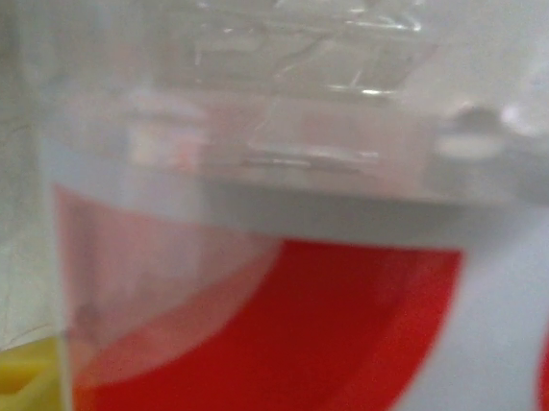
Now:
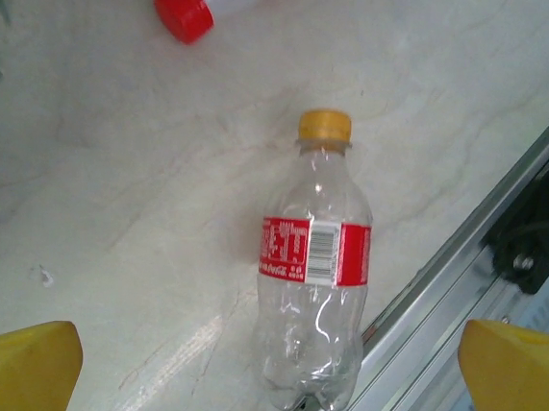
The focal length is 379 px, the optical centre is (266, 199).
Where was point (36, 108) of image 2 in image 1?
out of view
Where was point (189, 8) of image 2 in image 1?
out of view
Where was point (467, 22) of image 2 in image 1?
out of view
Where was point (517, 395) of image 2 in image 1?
on the gripper
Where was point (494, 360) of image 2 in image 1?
on the gripper
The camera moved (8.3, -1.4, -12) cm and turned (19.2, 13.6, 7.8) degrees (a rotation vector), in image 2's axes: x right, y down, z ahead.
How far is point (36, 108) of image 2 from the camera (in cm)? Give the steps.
In image 1: out of view, so can't triangulate
Depth ≈ 19.1 cm
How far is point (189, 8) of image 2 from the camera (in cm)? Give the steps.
In image 1: out of view, so can't triangulate
Depth ≈ 19.2 cm
